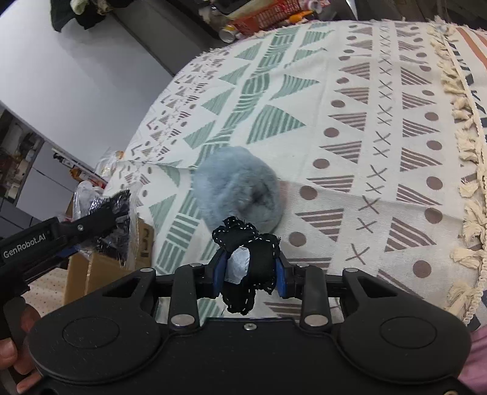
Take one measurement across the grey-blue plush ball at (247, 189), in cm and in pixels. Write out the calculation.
True span ≈ 7.5 cm
Edges: (194, 189), (279, 189)
Span in the image = 279 − 194 = 85 px
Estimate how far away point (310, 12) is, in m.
0.418
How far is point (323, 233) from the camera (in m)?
0.198
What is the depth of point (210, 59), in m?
0.522
